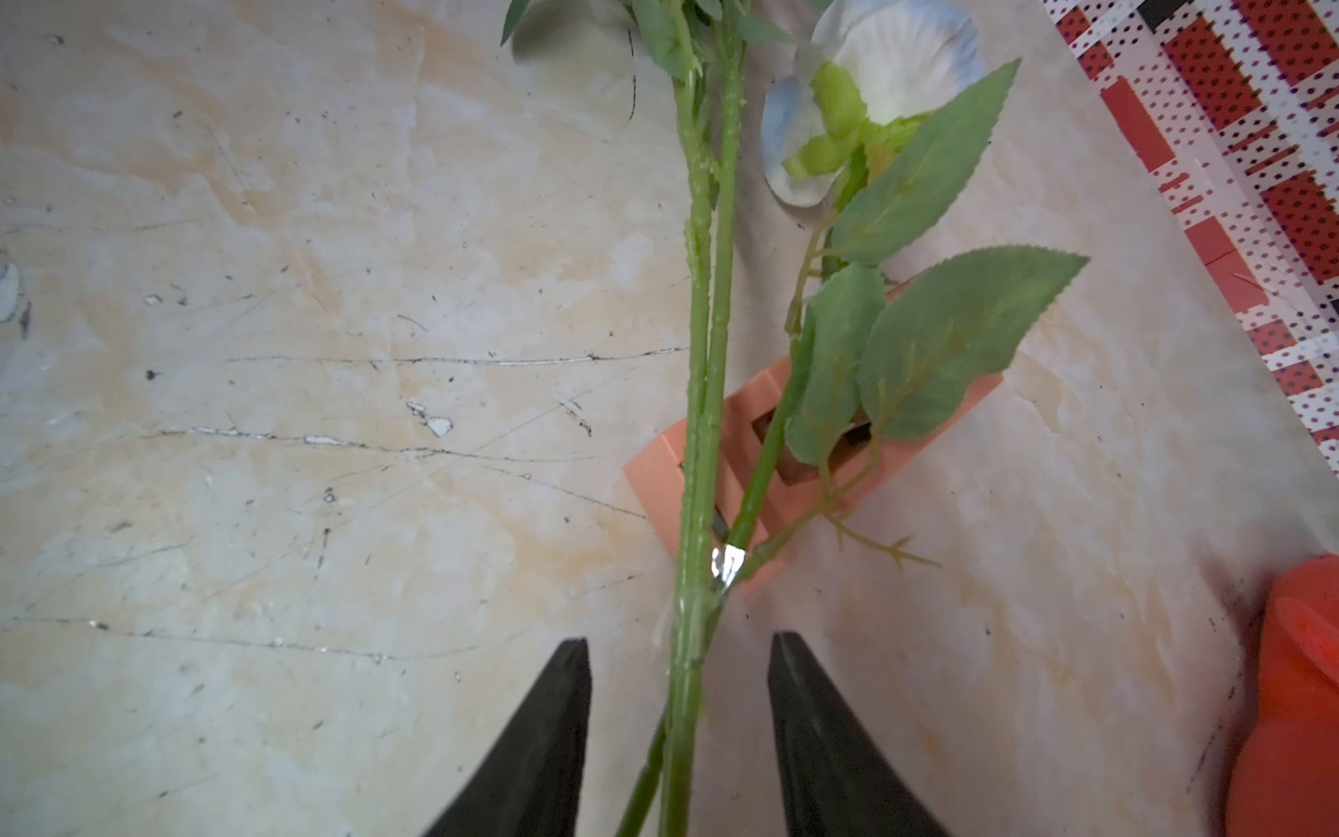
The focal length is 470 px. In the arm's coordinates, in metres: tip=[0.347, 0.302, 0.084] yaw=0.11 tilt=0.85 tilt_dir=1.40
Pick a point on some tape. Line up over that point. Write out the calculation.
Tape: at (656, 474)
Spot straight below the gripper: (613, 643)
Offset right in the image ≈ 0.006 m
Offset up in the image ≈ 0.050 m
Image right, in the arm's axes = (cos(yaw), sin(yaw)) = (cos(0.11), sin(0.11)) = (0.994, 0.110)
Image up, in the arm's axes = (-sin(yaw), cos(yaw)) = (-0.110, 0.994)
Move = offset right × image right + offset up × image up = 0.006 × (0.994, 0.110) + 0.050 × (-0.110, 0.994) = (0.000, 0.050) m
Target = tip + move = (0.347, 0.302) + (0.000, 0.050) = (0.347, 0.352) m
Length of the move = √(0.000² + 0.050²) = 0.050 m
Lined up to begin with (within 0.02 m)? 0.050 ≥ 0.02, so no
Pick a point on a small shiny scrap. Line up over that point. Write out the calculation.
Small shiny scrap: at (727, 563)
Spot straight below the gripper: (613, 643)
Offset right in the image ≈ 0.019 m
Offset up in the image ≈ 0.022 m
Image right, in the arm's axes = (cos(yaw), sin(yaw)) = (cos(0.11), sin(0.11)) = (0.994, 0.110)
Image up, in the arm's axes = (-sin(yaw), cos(yaw)) = (-0.110, 0.994)
Move = offset right × image right + offset up × image up = 0.019 × (0.994, 0.110) + 0.022 × (-0.110, 0.994) = (0.016, 0.024) m
Target = tip + move = (0.347, 0.302) + (0.016, 0.024) = (0.363, 0.326) m
Length of the move = √(0.016² + 0.024²) = 0.029 m
Lined up to begin with (within 0.02 m)? 0.029 ≥ 0.02, so no
